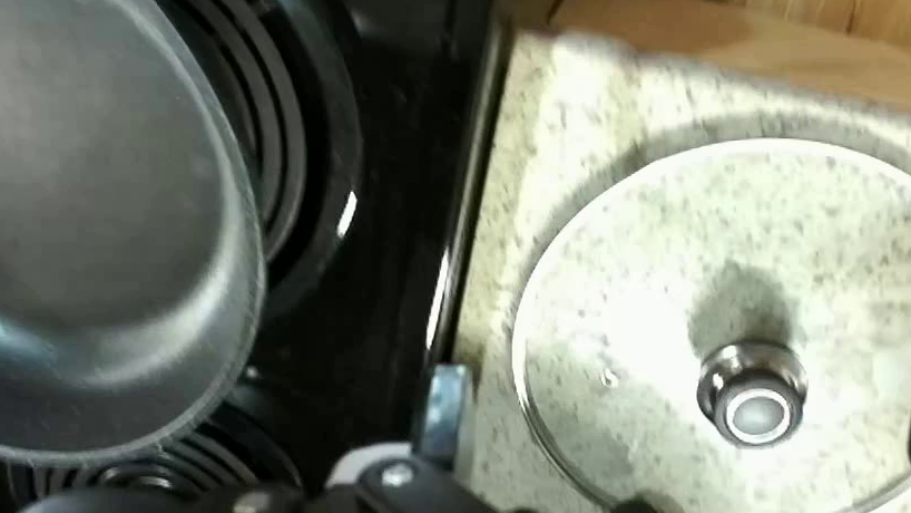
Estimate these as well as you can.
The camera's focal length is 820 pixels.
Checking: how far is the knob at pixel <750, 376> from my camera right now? ~424 millimetres
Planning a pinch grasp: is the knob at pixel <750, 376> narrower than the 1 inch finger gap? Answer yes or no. no
